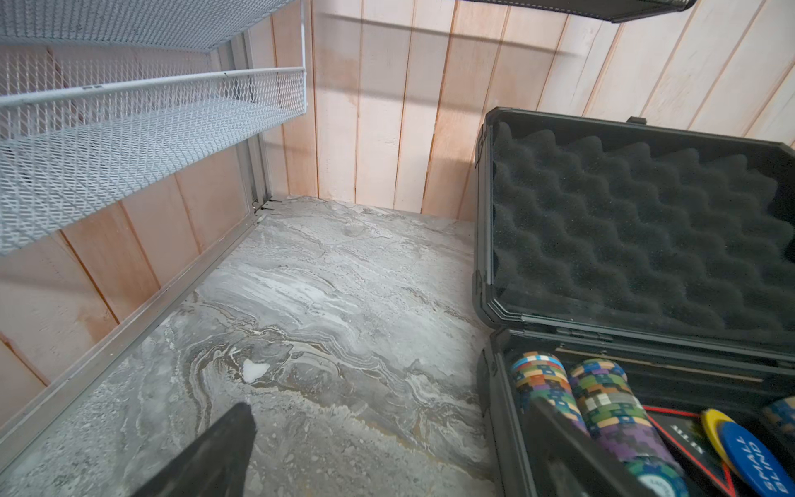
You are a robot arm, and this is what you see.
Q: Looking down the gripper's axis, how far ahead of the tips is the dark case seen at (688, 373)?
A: That'd be 85 mm.
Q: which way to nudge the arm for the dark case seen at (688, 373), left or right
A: Pretty sure it's right.
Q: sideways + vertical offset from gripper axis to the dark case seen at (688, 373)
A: Move the gripper 223 mm right and 80 mm down.
